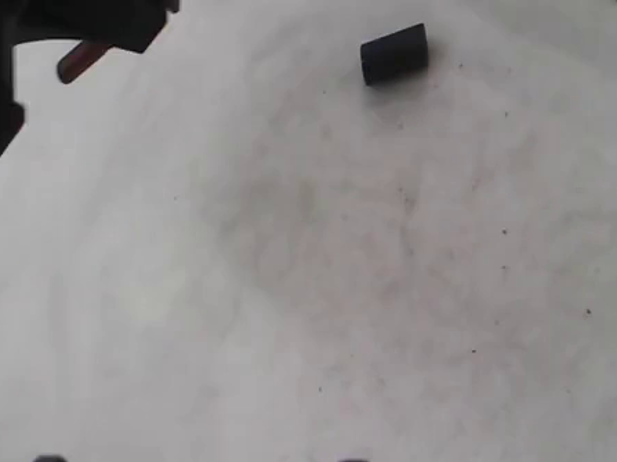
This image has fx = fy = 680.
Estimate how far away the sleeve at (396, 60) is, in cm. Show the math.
Real size ≈ 2.2 cm
Edges: (388, 35), (403, 79)
Size in pixels = sqrt((403 - 388)^2 + (79 - 35)^2) = 46 px
Distance = focal length * real size / size in pixels = 680 * 2.2 / 46 = 32.5 cm
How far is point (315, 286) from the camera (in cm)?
33.1
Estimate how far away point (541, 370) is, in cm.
28.1
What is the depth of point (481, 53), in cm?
31.5
